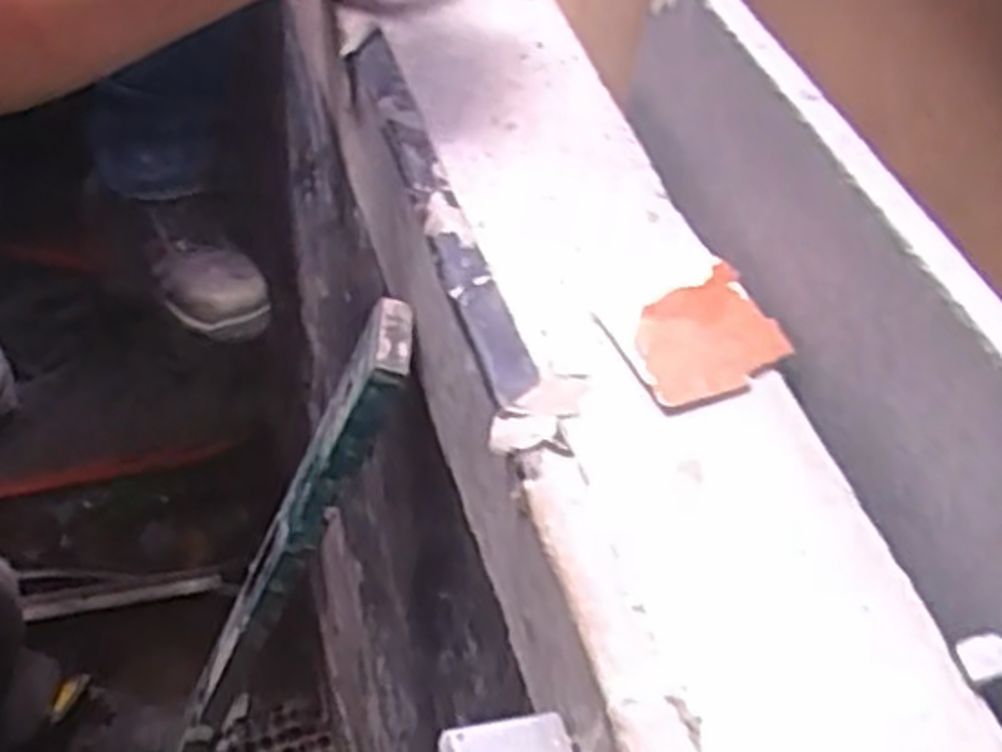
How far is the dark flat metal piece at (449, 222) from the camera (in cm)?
62.2
